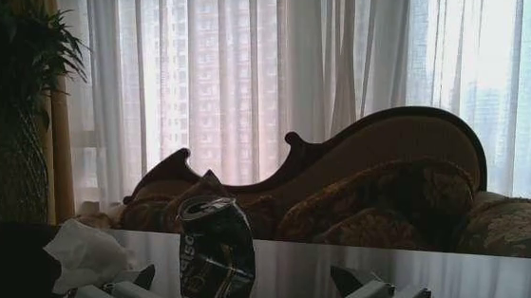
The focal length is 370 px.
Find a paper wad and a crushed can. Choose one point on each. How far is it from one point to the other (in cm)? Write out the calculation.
Paper wad: at (88, 253), depth ≈ 36.0 cm
Crushed can: at (216, 250), depth ≈ 30.8 cm
Gap across the image ≈ 12.6 cm
Depth gap = 36.0 - 30.8 = 5.2 cm
Total distance = sqrt(gap across the image^2 + depth gap^2) = sqrt(12.6^2 + 5.2^2) = 13.6 cm
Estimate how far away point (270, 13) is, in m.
2.256
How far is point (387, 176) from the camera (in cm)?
138.9
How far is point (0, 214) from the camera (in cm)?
206.3
